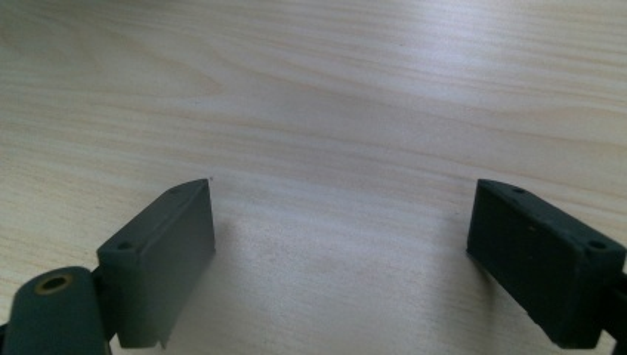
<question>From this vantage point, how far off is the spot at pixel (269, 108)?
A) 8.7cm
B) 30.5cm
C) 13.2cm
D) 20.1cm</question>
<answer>C</answer>
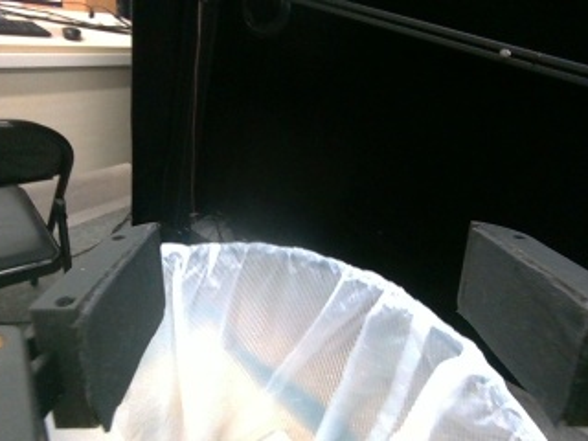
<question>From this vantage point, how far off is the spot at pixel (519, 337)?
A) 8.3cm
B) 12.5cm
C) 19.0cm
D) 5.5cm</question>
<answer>A</answer>
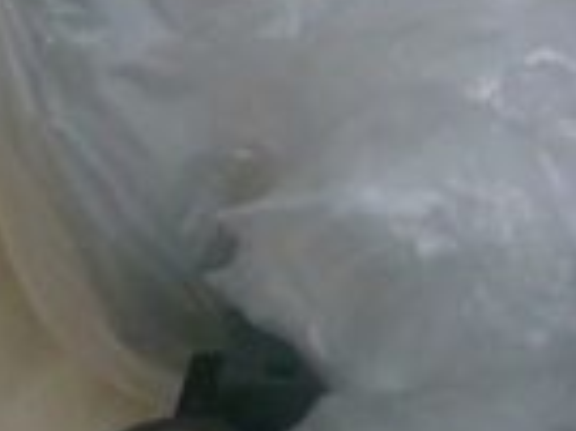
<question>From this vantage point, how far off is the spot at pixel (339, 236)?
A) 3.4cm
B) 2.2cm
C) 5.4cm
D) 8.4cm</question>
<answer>D</answer>
